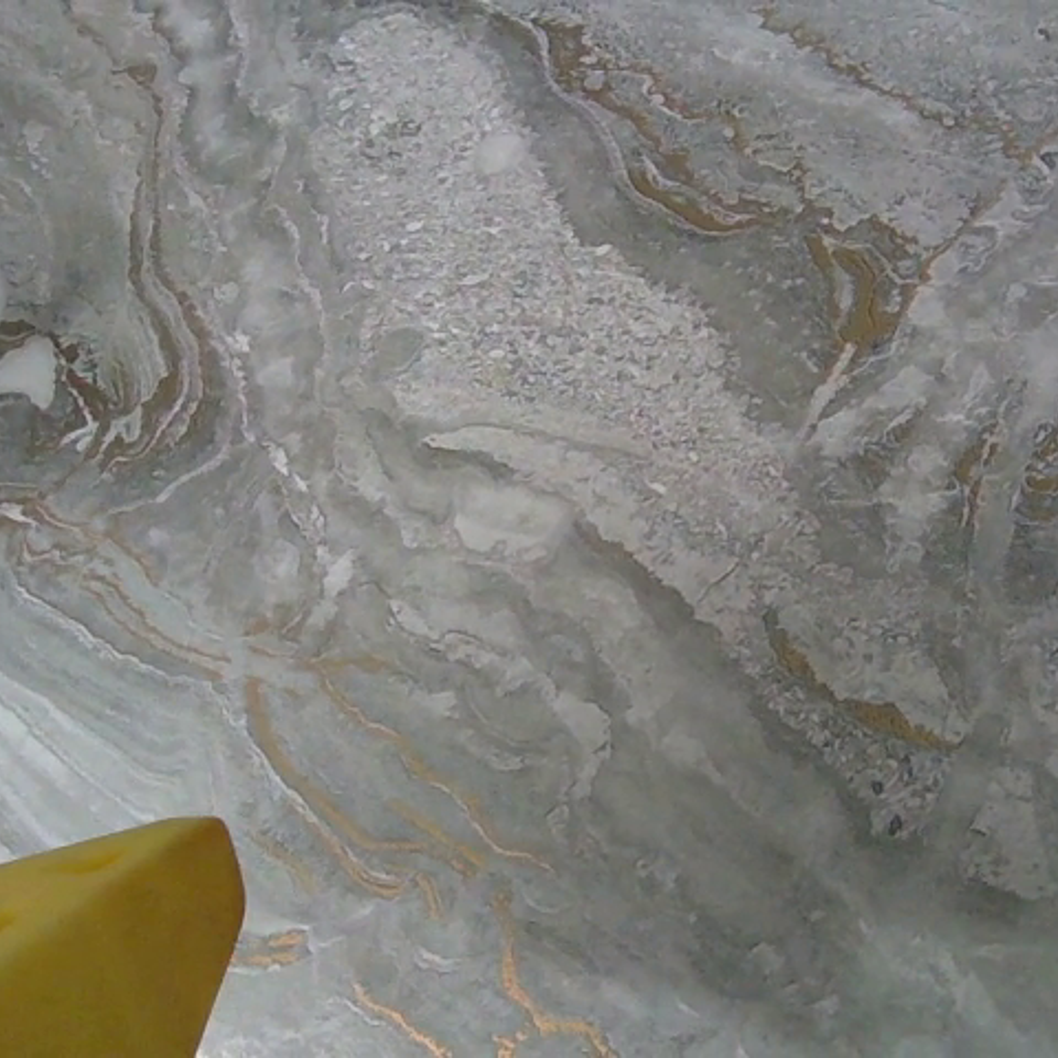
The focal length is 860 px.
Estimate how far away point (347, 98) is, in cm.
21.7
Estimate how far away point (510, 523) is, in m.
0.173
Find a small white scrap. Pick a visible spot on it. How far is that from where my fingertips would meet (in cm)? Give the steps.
Where the fingertips would meet: pixel (665, 855), depth ≈ 9.3 cm
Small white scrap: pixel (23, 373), depth ≈ 20.7 cm
Forward = object depth − fingertip depth = 20.7 − 9.3 = 11.4 cm
Right of the fingertips ≈ -15.5 cm
Down from the fingertips ≈ -7.3 cm
Total distance = √(forward² + right² + down²) = √(11.4² + (-15.5)² + (-7.3)²) = 20.6 cm
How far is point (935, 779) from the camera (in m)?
0.145
